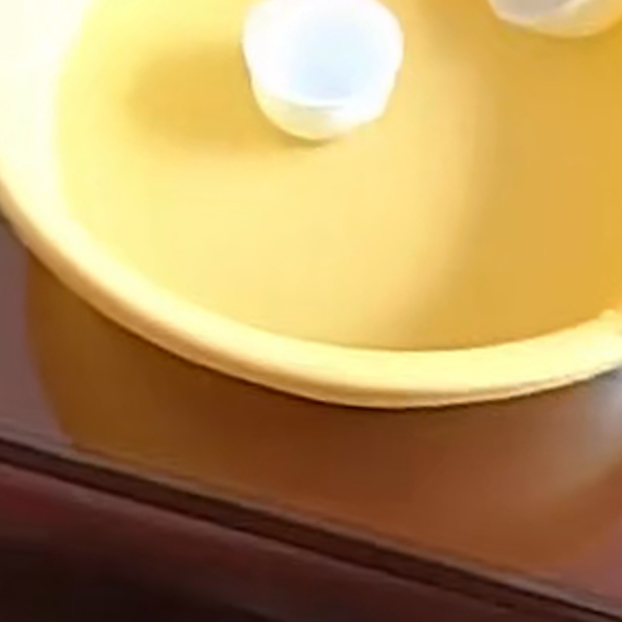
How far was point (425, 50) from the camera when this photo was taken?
1.929 feet

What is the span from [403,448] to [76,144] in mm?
183

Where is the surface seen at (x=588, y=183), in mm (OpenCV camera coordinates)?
(102, -47, 579)

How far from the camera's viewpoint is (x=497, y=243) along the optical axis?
1.879 feet

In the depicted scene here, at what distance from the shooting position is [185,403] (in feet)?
2.07

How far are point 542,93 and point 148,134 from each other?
0.488 feet

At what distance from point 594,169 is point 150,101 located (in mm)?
164

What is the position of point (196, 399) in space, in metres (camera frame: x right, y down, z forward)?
(-0.046, 0.036, 0.630)

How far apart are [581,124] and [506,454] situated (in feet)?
0.43

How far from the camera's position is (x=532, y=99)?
587 mm

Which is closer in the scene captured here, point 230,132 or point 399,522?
point 230,132

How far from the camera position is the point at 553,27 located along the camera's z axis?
0.59m

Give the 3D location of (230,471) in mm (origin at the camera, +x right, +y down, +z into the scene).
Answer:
(-33, 65, 633)

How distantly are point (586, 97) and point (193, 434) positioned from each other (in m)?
0.20

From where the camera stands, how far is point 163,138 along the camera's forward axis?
0.56 meters

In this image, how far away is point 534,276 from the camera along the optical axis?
1.862 ft

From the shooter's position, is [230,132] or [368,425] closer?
[230,132]

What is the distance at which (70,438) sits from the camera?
25.05 inches

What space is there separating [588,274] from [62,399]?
0.22 m

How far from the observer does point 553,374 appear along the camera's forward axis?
466 mm
